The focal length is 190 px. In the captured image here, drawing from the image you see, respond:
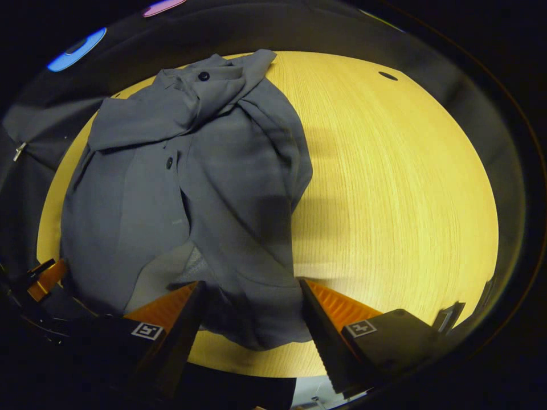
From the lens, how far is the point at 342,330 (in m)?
0.068

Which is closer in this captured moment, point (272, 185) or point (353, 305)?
point (353, 305)

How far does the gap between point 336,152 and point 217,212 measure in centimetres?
13.7

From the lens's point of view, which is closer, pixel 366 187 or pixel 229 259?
pixel 229 259

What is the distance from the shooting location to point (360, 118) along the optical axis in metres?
0.202

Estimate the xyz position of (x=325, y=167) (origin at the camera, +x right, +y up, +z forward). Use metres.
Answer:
(0.052, 0.042, 0.173)

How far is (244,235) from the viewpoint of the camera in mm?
136

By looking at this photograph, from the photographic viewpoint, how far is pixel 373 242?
0.460 ft

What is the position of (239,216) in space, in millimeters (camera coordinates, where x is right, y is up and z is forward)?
(-27, -10, 143)

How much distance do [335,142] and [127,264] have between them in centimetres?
27.4

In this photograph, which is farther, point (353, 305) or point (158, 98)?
point (158, 98)

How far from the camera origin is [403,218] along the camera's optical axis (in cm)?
14.6

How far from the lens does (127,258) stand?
14.0 cm

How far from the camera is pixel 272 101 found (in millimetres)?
196

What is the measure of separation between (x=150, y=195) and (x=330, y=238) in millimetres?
181

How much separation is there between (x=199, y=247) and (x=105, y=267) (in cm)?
14.1

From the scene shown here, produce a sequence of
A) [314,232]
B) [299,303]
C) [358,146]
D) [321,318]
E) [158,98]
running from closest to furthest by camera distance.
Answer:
[321,318] → [299,303] → [314,232] → [358,146] → [158,98]

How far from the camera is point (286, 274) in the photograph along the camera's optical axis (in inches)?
5.03

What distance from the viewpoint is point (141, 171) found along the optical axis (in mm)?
177

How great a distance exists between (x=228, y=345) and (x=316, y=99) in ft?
1.168

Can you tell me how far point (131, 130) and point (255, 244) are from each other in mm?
270

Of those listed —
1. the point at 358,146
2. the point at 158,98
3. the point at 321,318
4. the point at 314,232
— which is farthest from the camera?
the point at 158,98

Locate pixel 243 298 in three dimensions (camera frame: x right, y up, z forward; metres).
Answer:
(-0.021, -0.082, 0.122)
